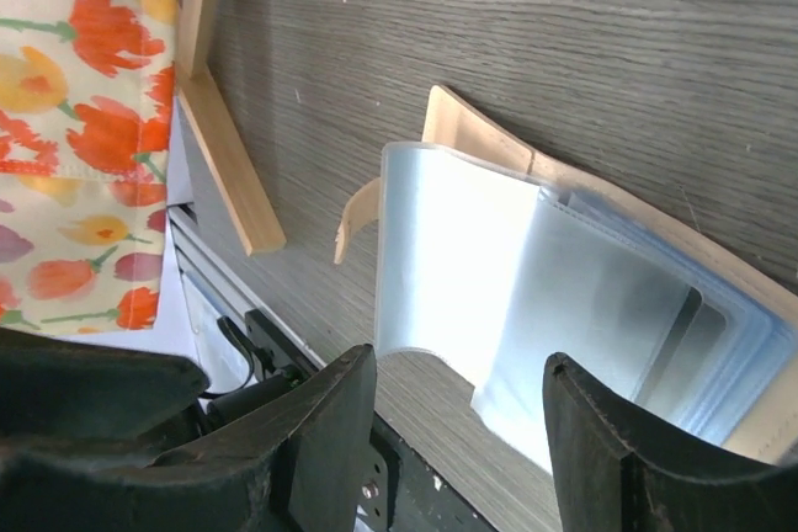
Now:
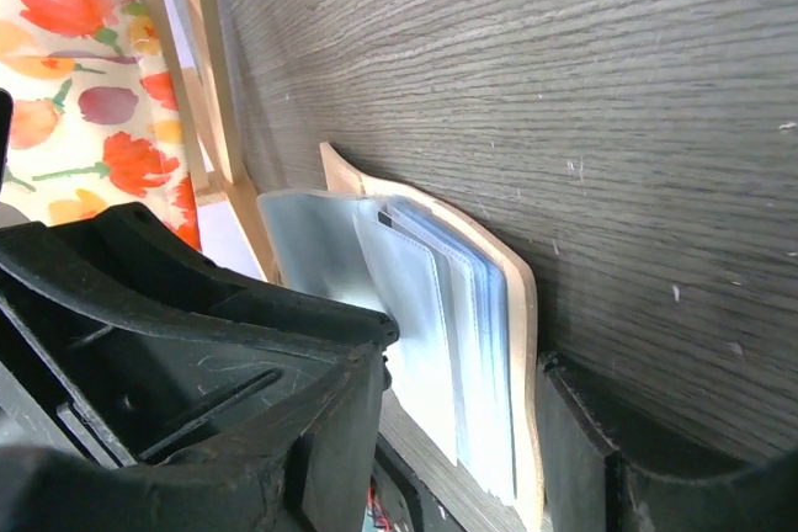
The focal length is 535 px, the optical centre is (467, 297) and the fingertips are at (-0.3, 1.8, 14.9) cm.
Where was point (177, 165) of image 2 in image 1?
[162, 50]
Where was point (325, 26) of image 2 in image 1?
out of view
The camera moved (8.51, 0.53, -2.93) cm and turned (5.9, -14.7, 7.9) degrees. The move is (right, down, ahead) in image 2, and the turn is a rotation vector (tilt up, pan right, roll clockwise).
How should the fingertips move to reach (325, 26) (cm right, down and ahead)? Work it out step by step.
In image 1: out of view, so can't triangulate
Depth ≈ 20.0 cm
Right of the camera = (x − centre x) × depth / focal length = (325 − 467) × 20.0 / 535 = -5.3 cm
Down from the camera = (y − centre y) × depth / focal length = (26 − 297) × 20.0 / 535 = -10.1 cm
From the fingertips = (right, down, depth) − fingertips = (-5.3, -10.1, 20.0) − (-0.3, 1.8, 14.9) = (-5.0, -11.9, 5.1) cm
Would the fingertips close on that exact spot? no
